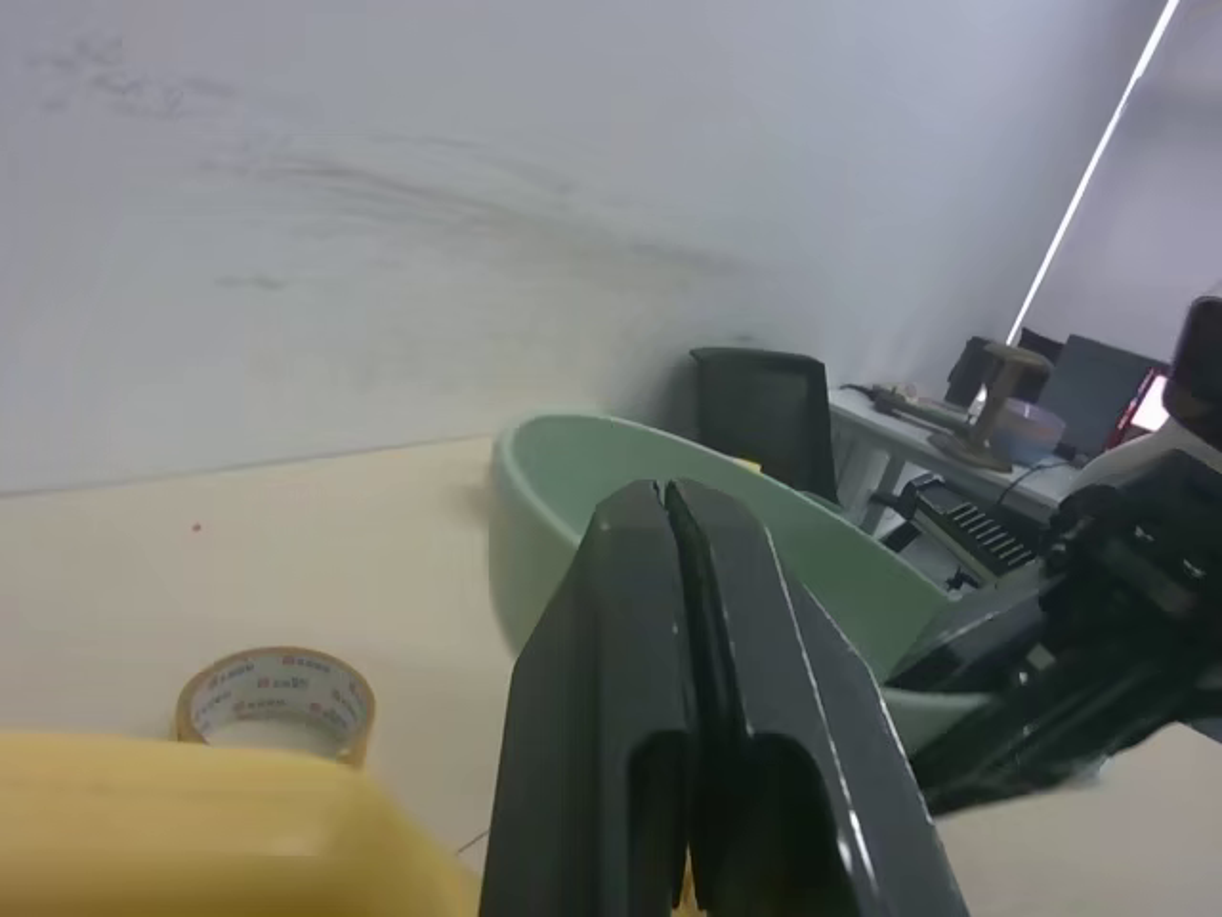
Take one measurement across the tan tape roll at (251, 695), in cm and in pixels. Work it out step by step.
True span ≈ 7.9 cm
Endpoints: (183, 685), (374, 713)
Apparent span = √((374 − 183)² + (713 − 685)²) = 193 px
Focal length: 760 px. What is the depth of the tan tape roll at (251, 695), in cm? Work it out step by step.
Depth = focal length × true span / apparent span = 760 × 7.9 / 193 = 31.1 cm
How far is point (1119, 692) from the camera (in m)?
0.152
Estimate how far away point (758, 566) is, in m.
0.073
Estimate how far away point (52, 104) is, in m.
0.395
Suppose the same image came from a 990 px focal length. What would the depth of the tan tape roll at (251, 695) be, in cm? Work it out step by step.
Depth = focal length × true span / apparent span = 990 × 7.9 / 193 = 40.5 cm
